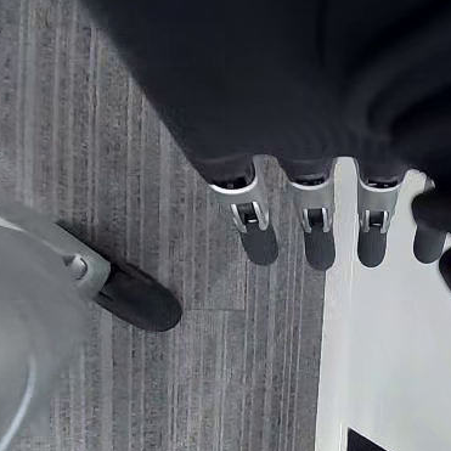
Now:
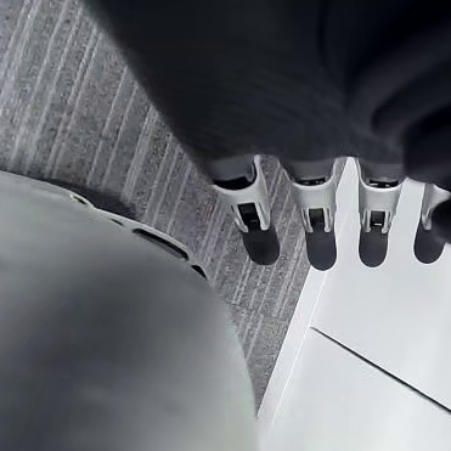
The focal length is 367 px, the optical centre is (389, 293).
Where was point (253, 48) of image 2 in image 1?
on the gripper
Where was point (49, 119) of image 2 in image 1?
[79, 44]
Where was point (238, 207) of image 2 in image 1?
on the gripper
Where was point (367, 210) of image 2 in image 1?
on the gripper
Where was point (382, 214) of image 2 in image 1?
on the gripper
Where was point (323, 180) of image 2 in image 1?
on the gripper
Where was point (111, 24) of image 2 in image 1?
on the gripper
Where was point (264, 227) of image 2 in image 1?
on the gripper
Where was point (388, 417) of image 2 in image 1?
out of view
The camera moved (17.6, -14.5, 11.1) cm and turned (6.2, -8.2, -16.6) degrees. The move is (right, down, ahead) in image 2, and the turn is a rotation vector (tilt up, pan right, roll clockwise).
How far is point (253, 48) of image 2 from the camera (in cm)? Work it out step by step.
Match in image 1: it moves with the camera, so can't triangulate
Estimated depth ≈ 6.1 cm
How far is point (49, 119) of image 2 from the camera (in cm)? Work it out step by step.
Match in image 1: (79, 44)
Lens distortion: small
Corrected for the turn = (79, 44) rotated by (-6.2, 8.2, 16.6) degrees = (239, 58)
Shift in x = 239 - 49 = 190 px
Pixels from centre = 239 - 389 = -150 px
Depth = (focal length × move right - pixels from centre × move ahead) / shift = (367 × 17.6 - (-150) × 11.1) / 190 = (6459.2 - (-1665)) / 190 = 8124.2 / 190 = 42.8 cm
